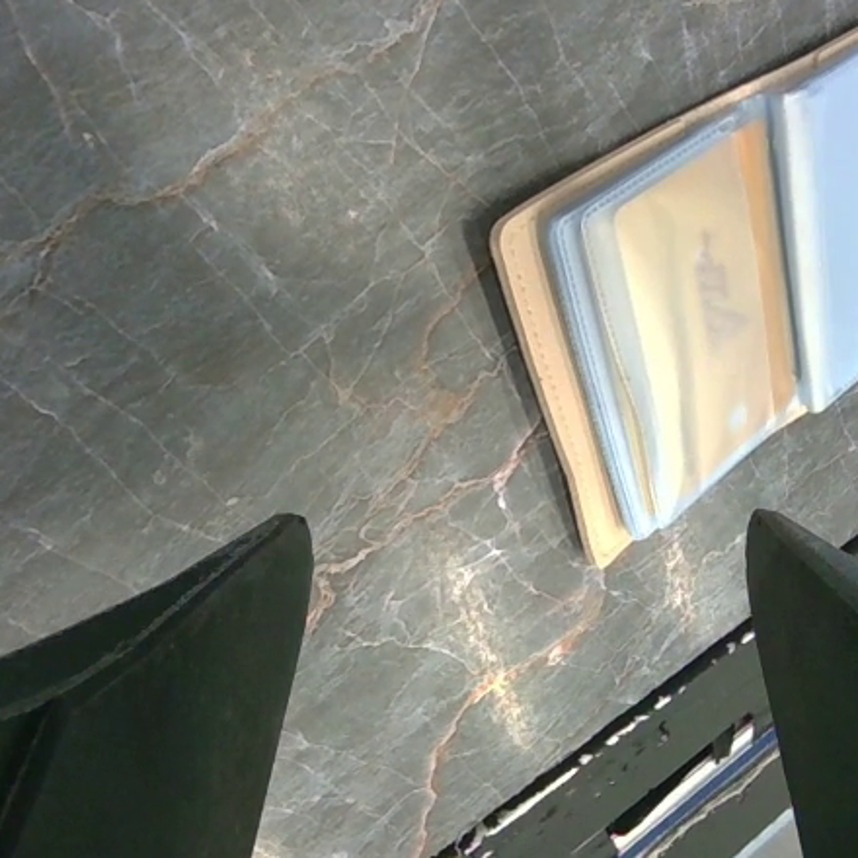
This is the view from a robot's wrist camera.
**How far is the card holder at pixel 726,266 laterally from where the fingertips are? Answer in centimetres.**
Right: 5.0 centimeters.

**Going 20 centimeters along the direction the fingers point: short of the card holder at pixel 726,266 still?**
No.

